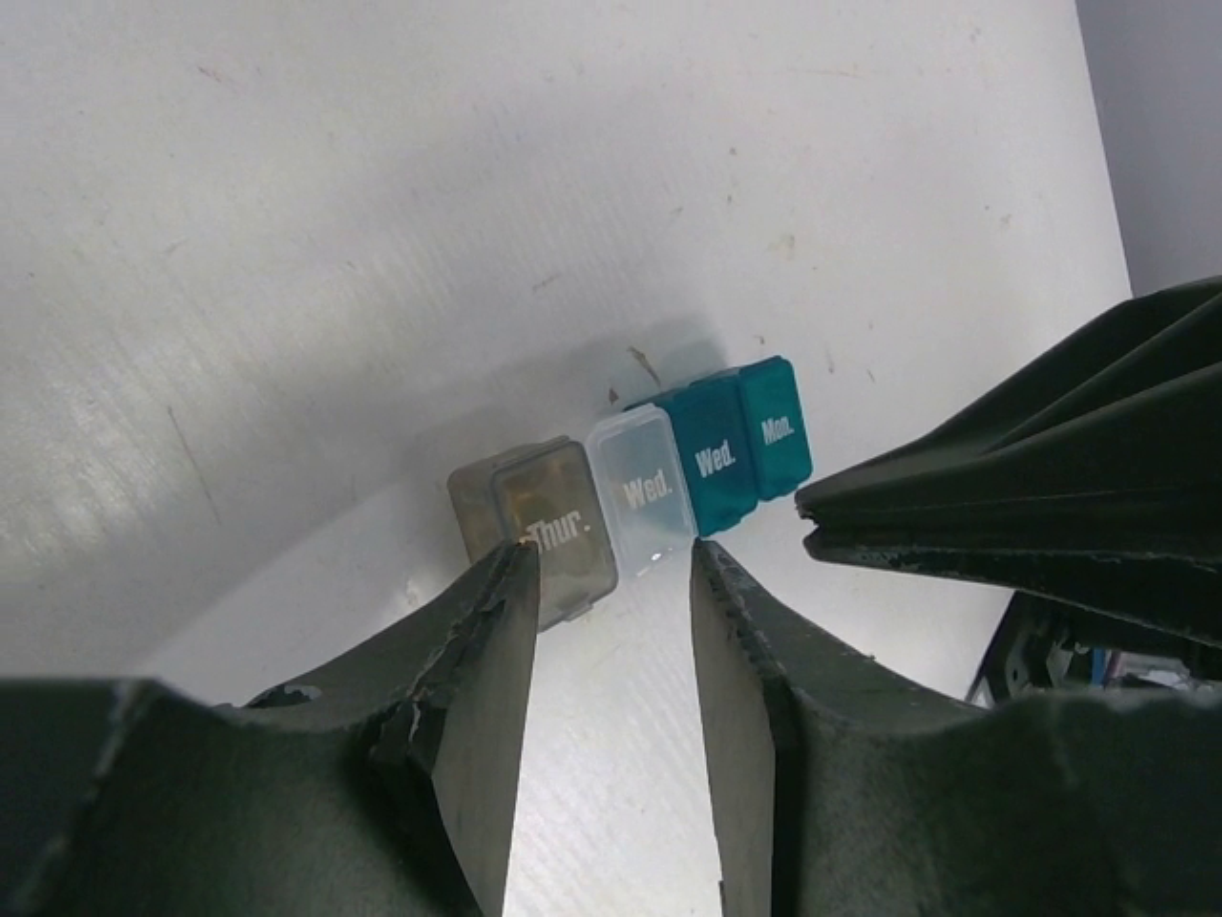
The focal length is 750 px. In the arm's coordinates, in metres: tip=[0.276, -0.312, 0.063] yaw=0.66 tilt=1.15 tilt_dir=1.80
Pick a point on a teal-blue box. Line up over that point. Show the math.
Teal-blue box: pixel (707, 409)
Where the gripper would land: (545, 554)
Error right in the picture ≈ 0.052 m
Error up in the picture ≈ 0.038 m
Picture right, in the arm's axes = (cos(yaw), sin(yaw)) = (cos(0.66), sin(0.66)) = (0.790, 0.613)
Picture up, in the arm's axes = (-sin(yaw), cos(yaw)) = (-0.613, 0.790)
Move = error right × picture right + error up × picture up = 0.052 × (0.790, 0.613) + 0.038 × (-0.613, 0.790) = (0.018, 0.062) m
Target = tip + move = (0.276, -0.312) + (0.018, 0.062) = (0.294, -0.250) m
Length of the move = √(0.018² + 0.062²) = 0.065 m
Lined up to begin with (within 0.02 m)? 0.065 ≥ 0.02, so no
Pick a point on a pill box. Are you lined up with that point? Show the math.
Pill box: pixel (531, 491)
Where the gripper would land: (545, 554)
Error right in the picture ≈ -0.005 m
Error up in the picture ≈ 0.014 m
Picture right, in the arm's axes = (cos(yaw), sin(yaw)) = (cos(0.66), sin(0.66)) = (0.790, 0.613)
Picture up, in the arm's axes = (-sin(yaw), cos(yaw)) = (-0.613, 0.790)
Move = error right × picture right + error up × picture up = -0.005 × (0.790, 0.613) + 0.014 × (-0.613, 0.790) = (-0.013, 0.008) m
Target = tip + move = (0.276, -0.312) + (-0.013, 0.008) = (0.263, -0.304) m
Length of the move = √((-0.013)² + 0.008²) = 0.015 m
Lined up (within 0.02 m)? 0.015 < 0.02, so yes
